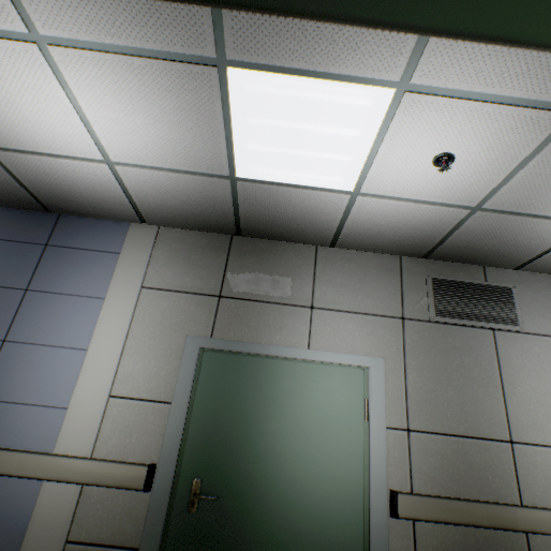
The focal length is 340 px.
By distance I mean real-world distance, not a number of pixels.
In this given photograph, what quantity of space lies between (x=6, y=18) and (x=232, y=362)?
9.04 ft

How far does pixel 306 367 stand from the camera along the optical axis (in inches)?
126

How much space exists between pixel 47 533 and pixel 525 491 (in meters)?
3.77

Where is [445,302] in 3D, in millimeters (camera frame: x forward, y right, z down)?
(3500, 1745, 269)

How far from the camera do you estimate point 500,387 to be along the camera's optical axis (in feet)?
10.6

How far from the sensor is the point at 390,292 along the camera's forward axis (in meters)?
3.53

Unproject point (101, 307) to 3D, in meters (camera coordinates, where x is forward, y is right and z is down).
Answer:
(3.33, -1.65, 0.29)

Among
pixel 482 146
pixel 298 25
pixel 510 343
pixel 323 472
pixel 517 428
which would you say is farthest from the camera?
pixel 510 343

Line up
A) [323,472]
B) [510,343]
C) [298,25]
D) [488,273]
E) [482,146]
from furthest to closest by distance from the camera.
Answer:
1. [488,273]
2. [510,343]
3. [323,472]
4. [482,146]
5. [298,25]

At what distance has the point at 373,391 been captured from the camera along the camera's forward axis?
3138mm

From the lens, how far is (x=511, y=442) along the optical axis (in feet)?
10.0

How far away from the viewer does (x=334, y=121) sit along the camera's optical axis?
2098 millimetres

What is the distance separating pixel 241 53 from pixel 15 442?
336 cm

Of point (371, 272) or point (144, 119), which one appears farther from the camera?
point (371, 272)

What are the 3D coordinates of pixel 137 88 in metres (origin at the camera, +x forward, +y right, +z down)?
(2.04, -0.83, -1.14)

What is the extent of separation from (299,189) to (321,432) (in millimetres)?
2071

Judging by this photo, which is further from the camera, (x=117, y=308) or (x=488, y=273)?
(x=488, y=273)

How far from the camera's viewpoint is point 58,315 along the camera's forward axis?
129 inches

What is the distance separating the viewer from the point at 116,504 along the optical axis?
2771 mm

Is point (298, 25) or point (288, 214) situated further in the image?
point (288, 214)

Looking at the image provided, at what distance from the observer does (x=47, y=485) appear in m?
2.77

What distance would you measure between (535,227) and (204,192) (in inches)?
114

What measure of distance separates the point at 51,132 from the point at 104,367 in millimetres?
1955
